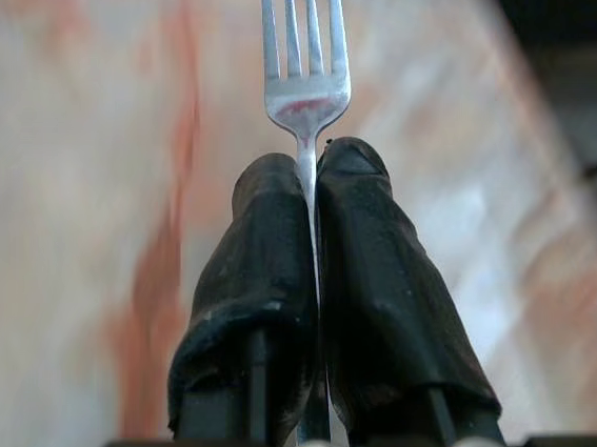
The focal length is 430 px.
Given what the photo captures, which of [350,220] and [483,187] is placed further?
[483,187]

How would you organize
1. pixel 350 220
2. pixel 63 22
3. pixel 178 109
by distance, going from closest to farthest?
pixel 350 220
pixel 178 109
pixel 63 22

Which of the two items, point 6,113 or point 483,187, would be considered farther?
point 6,113

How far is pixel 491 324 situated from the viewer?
0.125 metres

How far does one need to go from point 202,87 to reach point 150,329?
116mm

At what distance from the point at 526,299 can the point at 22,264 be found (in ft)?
0.541

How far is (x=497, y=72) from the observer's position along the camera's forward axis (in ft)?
0.618

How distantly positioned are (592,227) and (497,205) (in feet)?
0.098

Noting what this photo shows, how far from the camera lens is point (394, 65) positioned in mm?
196

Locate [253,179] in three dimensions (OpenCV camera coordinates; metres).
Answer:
(-0.010, -0.009, 0.089)

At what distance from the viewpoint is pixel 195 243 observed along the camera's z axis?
0.145 meters

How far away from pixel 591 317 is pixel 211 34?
20.6 centimetres

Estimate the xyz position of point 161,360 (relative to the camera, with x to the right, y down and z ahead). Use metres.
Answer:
(-0.040, 0.040, 0.124)

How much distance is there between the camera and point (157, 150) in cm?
17.3

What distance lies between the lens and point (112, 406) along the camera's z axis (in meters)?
0.117

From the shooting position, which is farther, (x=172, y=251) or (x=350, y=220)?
(x=172, y=251)

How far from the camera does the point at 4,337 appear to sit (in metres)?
0.130

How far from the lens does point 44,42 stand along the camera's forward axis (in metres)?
0.229

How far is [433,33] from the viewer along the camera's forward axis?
208 millimetres

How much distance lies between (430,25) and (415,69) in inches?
1.45

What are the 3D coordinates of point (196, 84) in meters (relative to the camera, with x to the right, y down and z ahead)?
(-0.048, -0.065, 0.197)

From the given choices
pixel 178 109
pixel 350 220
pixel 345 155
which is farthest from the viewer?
pixel 178 109

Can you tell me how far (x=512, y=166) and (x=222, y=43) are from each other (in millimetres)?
149
